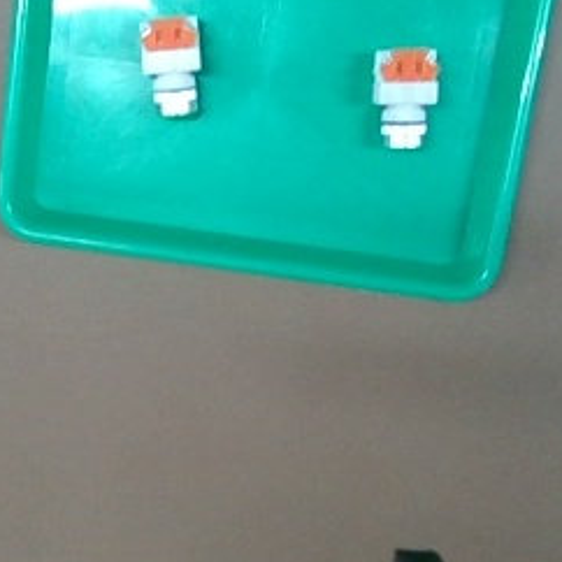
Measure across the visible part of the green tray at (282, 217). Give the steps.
Actual size ≈ 33.7 cm
Edges: (13, 42), (532, 108)
Size in pixels = sqrt((532 - 13)^2 + (108 - 42)^2) = 523 px
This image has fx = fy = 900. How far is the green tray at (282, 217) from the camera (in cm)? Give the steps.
Depth = focal length * actual size / size in pixels = 900 * 33.7 / 523 = 58.0 cm
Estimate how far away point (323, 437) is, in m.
0.647
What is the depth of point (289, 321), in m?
0.632
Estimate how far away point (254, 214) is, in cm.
62.0
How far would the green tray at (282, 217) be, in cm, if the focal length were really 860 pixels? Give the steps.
Depth = focal length * actual size / size in pixels = 860 * 33.7 / 523 = 55.4 cm
